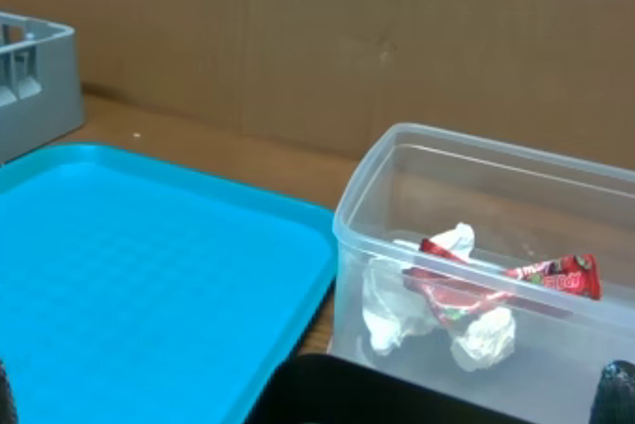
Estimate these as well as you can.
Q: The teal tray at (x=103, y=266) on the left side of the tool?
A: yes
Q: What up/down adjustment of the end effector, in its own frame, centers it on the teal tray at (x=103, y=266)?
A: down 17.1 centimeters
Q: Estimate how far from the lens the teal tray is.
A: around 43.2 centimeters
